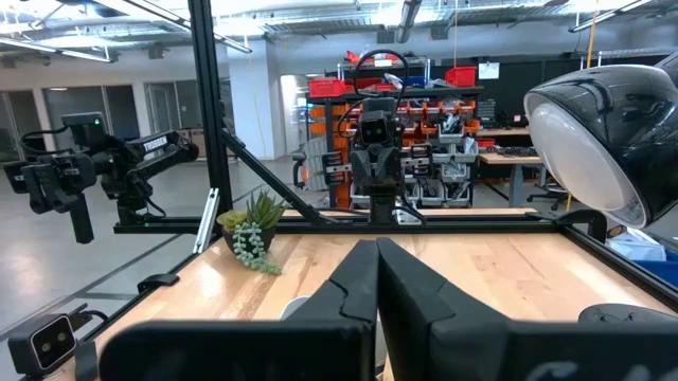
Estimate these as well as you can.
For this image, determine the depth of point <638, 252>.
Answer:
204.2 centimetres
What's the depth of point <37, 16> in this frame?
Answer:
435.1 centimetres
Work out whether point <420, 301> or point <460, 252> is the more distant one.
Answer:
point <460, 252>
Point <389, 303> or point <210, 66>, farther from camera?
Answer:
point <210, 66>
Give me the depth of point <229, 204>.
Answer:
76.6 centimetres
